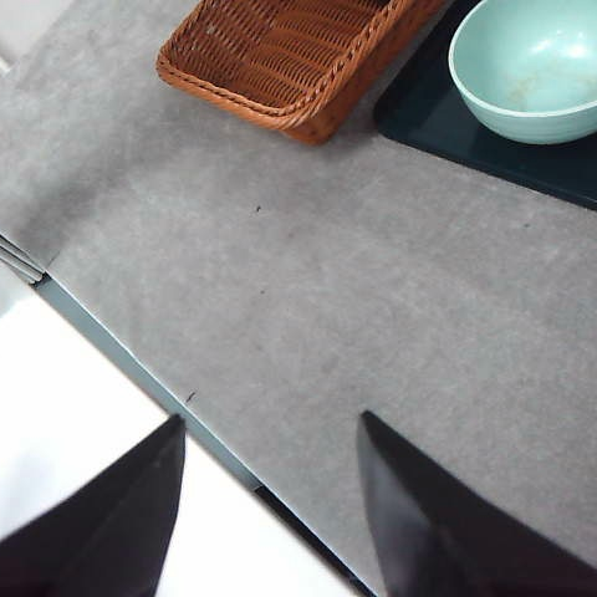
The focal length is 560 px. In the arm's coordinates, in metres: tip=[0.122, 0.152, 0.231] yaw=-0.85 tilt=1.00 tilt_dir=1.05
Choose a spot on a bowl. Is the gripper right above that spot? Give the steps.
Bowl: pixel (545, 71)
Going straight down, the gripper lands at: (454, 553)
Gap right in the picture ≈ 0.110 m
Gap up in the picture ≈ 0.289 m
Picture right, in the arm's axes = (cos(yaw), sin(yaw)) = (cos(-0.85), sin(-0.85)) = (0.660, -0.751)
Picture up, in the arm's axes = (-sin(yaw), cos(yaw)) = (0.751, 0.660)
Move = gap right × picture right + gap up × picture up = 0.110 × (0.660, -0.751) + 0.289 × (0.751, 0.660) = (0.290, 0.108) m
Goal = tip + move = (0.122, 0.152) + (0.290, 0.108) = (0.412, 0.260) m
Distance to move = √(0.290² + 0.108²) = 0.309 m
Lined up (within 0.02 m)? 0.309 ≥ 0.02, so no
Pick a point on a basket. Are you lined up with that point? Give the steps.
Basket: pixel (287, 65)
Going straight down, the gripper lands at: (454, 553)
Gap right in the picture ≈ -0.074 m
Gap up in the picture ≈ 0.393 m
Picture right, in the arm's axes = (cos(yaw), sin(yaw)) = (cos(-0.85), sin(-0.85)) = (0.660, -0.751)
Picture up, in the arm's axes = (-sin(yaw), cos(yaw)) = (0.751, 0.660)
Move = gap right × picture right + gap up × picture up = -0.074 × (0.660, -0.751) + 0.393 × (0.751, 0.660) = (0.246, 0.315) m
Goal = tip + move = (0.122, 0.152) + (0.246, 0.315) = (0.368, 0.467) m
Distance to move = √(0.246² + 0.315²) = 0.400 m
Lined up (within 0.02 m)? 0.400 ≥ 0.02, so no
